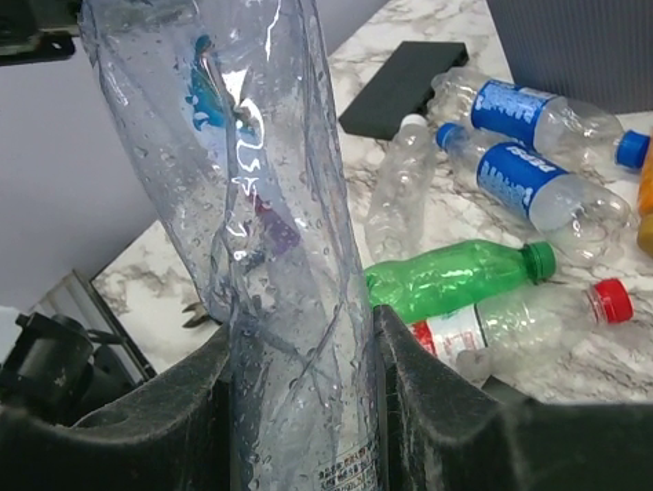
**Question:** What's nearer the camera in this picture, the surface at (548,76) or the surface at (374,119)?
**Answer:** the surface at (548,76)

**Question:** Compute the depth of the surface at (609,367) in camera coordinates. Roughly is fine.
**Answer:** approximately 383 millimetres

**Question:** I want to know how far the surface at (302,202) is from the camera. Roughly is fine.
**Answer:** approximately 100 millimetres

**Question:** Given 900 millimetres, is the surface at (47,86) nearer the camera than that?
**Answer:** yes

**Question:** Length of the straight line joining the surface at (609,367) and the surface at (302,202)? Roughly is fine.
**Answer:** approximately 365 millimetres

